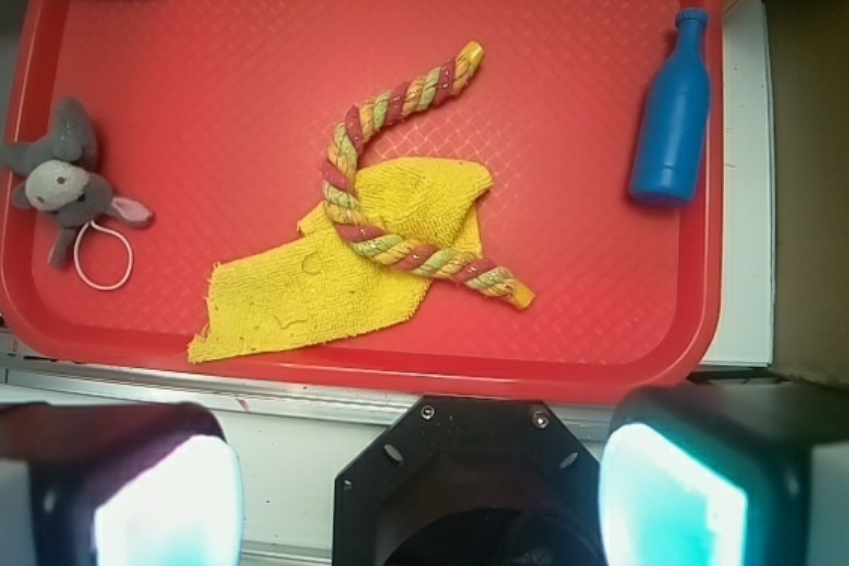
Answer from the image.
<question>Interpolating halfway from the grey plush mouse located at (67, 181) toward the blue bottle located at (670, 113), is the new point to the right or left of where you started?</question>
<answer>Right</answer>
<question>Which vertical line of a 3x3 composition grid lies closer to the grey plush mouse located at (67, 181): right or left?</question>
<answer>Left</answer>
